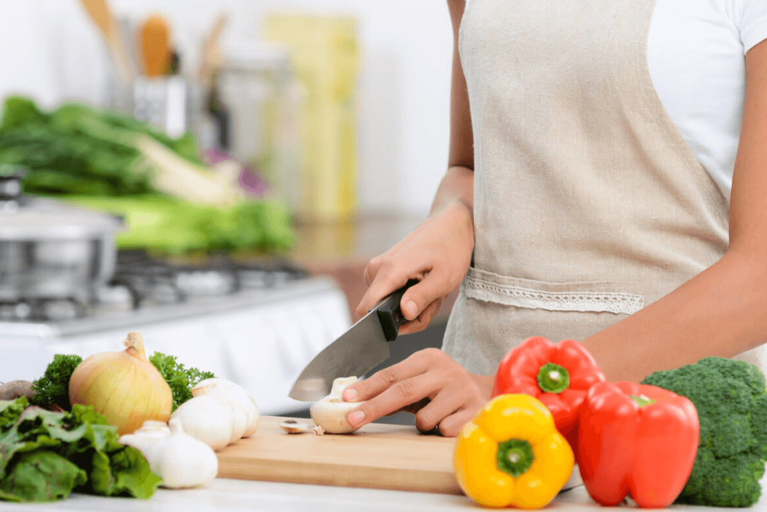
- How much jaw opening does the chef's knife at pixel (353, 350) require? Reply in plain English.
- The chef's knife at pixel (353, 350) is roughly 4 cm across.
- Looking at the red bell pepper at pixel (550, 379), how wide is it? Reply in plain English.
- The physical width of the red bell pepper at pixel (550, 379) comes out to 7 cm.
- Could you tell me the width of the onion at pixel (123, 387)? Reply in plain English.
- The breadth of the onion at pixel (123, 387) is about 9 cm.
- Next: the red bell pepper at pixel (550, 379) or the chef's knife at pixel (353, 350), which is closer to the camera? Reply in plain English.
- Comparing the red bell pepper at pixel (550, 379) and the chef's knife at pixel (353, 350), the smaller distance from the camera belongs to the red bell pepper.
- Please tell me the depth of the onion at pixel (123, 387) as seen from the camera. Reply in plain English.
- The depth of the onion at pixel (123, 387) is 122 cm.
